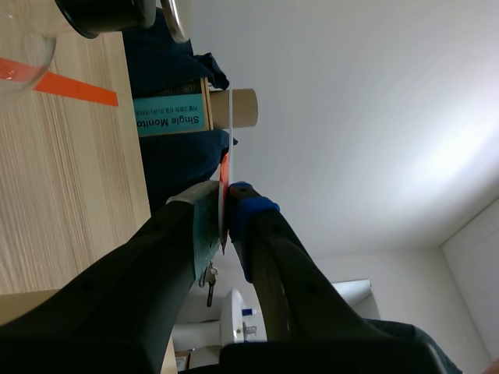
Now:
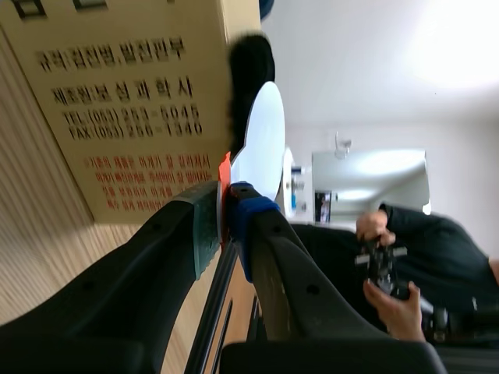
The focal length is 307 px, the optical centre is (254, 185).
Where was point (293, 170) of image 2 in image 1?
[244, 312]
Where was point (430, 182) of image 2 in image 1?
[383, 312]
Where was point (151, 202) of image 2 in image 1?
out of view
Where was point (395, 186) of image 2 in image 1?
hidden
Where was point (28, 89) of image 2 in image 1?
out of view
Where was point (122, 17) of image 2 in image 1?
out of view
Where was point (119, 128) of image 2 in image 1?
out of view
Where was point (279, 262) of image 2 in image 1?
on the gripper
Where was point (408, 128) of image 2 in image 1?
[350, 259]
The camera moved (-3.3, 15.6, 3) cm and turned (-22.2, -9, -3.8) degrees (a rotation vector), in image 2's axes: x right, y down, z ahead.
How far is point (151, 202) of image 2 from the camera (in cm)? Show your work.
In image 1: out of view, so can't triangulate
Depth: about 17.0 cm
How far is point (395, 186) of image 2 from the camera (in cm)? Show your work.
In image 1: hidden, so can't triangulate
Depth: about 285.9 cm
